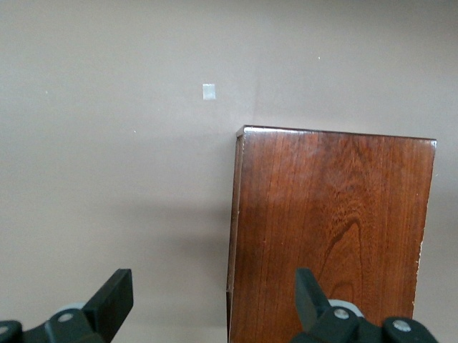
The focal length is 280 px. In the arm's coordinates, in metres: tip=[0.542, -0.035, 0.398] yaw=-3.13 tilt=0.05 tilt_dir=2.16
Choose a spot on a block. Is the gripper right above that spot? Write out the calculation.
Block: at (330, 203)
Where the gripper would land: (220, 179)
Gap right in the picture ≈ 0.145 m
Gap up in the picture ≈ -0.005 m
Picture right, in the arm's axes = (cos(yaw), sin(yaw)) = (cos(-3.13), sin(-3.13)) = (-1.000, -0.012)
Picture up, in the arm's axes = (-sin(yaw), cos(yaw)) = (0.012, -1.000)
Move = gap right × picture right + gap up × picture up = 0.145 × (-1.000, -0.012) + (-0.005) × (0.012, -1.000) = (-0.145, 0.003) m
New position = tip + move = (0.542, -0.035) + (-0.145, 0.003) = (0.397, -0.032) m
Length of the move = √((-0.145)² + 0.003²) = 0.145 m
Lined up (within 0.02 m)? 0.145 ≥ 0.02, so no
